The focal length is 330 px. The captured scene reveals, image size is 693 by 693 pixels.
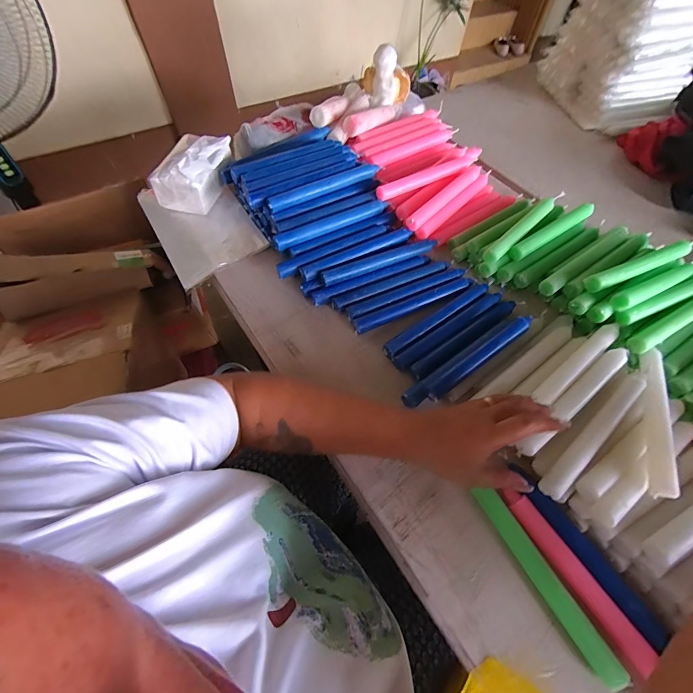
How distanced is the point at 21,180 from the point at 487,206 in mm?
1214

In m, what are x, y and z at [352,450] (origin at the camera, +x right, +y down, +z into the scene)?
(0.006, 0.108, 0.345)

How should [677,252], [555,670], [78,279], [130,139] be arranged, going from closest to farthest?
[555,670], [677,252], [78,279], [130,139]

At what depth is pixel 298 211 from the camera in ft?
1.731

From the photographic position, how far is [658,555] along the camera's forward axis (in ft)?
1.026

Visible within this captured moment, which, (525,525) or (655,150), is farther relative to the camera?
(655,150)

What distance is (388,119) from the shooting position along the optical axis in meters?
0.667

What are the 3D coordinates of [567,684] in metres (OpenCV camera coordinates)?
(0.200, 0.306, 0.301)

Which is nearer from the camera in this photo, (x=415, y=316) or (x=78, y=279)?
(x=415, y=316)

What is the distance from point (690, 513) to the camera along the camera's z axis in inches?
13.20

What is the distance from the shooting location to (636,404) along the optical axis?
0.396m

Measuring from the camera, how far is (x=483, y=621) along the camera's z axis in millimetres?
323

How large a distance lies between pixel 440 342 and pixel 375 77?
1.969 feet

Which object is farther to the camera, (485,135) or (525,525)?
(485,135)

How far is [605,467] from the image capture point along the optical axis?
35.4cm

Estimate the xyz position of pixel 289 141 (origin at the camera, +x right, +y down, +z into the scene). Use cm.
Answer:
(-10.7, -38.6, 62.7)

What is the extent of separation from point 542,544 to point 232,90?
92.24 inches

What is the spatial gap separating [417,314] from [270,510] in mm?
326

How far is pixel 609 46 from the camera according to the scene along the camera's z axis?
0.703 meters

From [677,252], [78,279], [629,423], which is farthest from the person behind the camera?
[78,279]

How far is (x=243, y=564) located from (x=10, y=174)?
1216mm

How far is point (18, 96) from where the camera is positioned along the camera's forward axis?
27.58 inches

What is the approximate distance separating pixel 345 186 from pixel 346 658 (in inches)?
22.93
